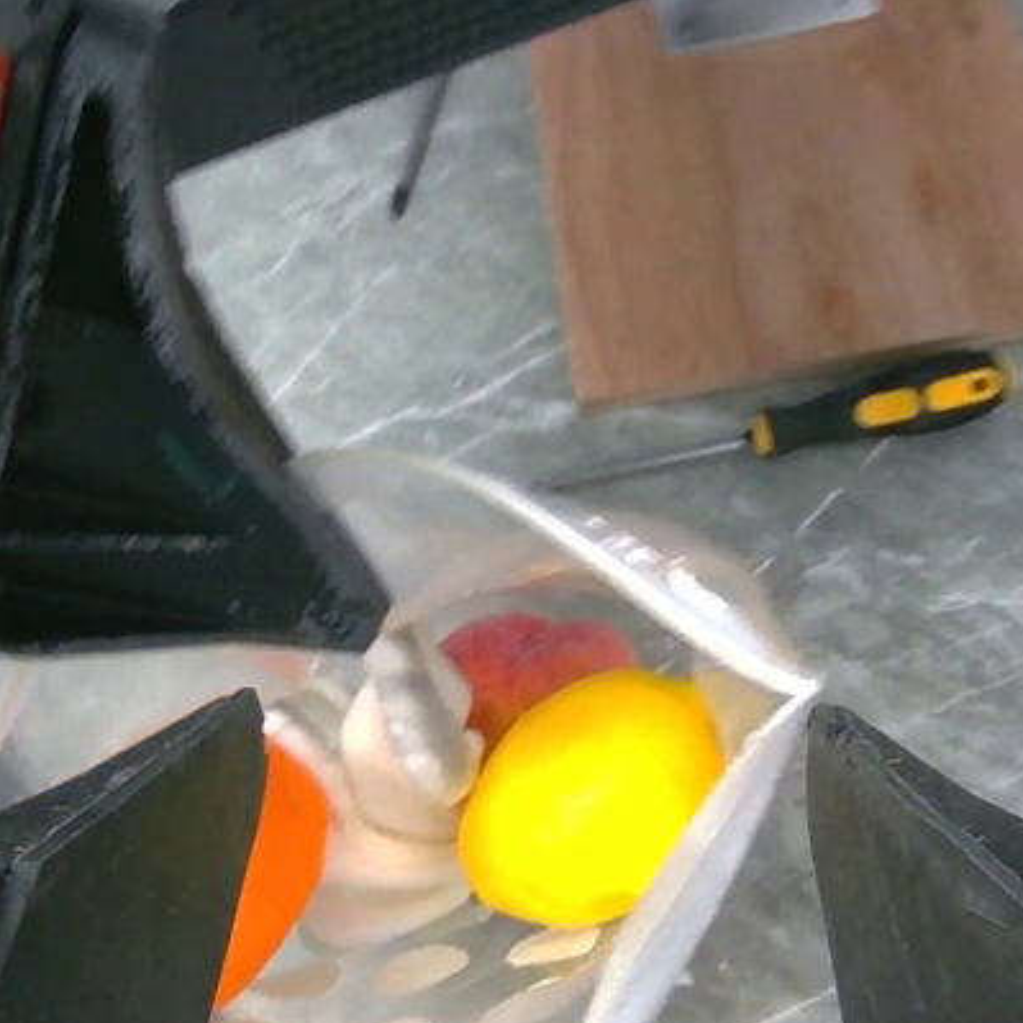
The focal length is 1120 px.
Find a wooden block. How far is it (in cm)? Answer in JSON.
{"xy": [819, 211], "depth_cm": 48.3}
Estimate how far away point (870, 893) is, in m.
0.11
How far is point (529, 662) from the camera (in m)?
0.34
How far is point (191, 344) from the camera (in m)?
0.17
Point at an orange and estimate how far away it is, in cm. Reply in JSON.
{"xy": [283, 873], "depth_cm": 28.5}
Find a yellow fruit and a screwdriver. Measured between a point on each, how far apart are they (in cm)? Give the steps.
Yellow fruit: pixel (608, 762), depth ≈ 31.1 cm
Screwdriver: pixel (939, 390), depth ≈ 43.2 cm
Gap across the image ≈ 18.2 cm
Depth gap = 43.2 - 31.1 = 12.1 cm
Total distance = √(gap across the image² + depth gap²) = √(18.2² + 12.1²) = 21.9 cm
